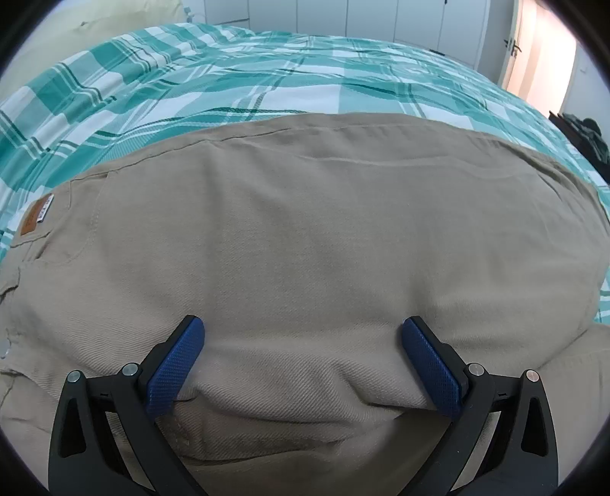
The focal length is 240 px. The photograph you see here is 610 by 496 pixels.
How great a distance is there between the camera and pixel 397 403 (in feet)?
0.224

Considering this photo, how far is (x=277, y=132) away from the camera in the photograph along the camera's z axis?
16.1cm

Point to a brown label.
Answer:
(32,221)

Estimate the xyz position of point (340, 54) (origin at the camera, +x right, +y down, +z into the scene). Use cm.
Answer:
(9.9, -50.1, 43.6)

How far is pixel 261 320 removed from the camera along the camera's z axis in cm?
8.9

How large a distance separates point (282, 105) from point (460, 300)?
210 millimetres

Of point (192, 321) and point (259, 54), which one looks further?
point (259, 54)

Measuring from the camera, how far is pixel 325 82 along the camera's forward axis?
23.7cm

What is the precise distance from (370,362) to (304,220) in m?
0.073

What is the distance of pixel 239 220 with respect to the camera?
116 mm

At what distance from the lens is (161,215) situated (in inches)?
4.64

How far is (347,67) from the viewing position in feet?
1.019

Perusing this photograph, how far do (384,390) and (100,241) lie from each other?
0.170 metres

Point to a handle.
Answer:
(514, 45)

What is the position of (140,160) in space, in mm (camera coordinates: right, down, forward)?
(-130, -74, 148)

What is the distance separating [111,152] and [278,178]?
195 mm

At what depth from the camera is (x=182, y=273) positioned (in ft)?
0.322

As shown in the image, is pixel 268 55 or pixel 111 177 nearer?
pixel 111 177

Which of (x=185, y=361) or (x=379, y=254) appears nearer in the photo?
(x=185, y=361)

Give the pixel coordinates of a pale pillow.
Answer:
(95, 23)
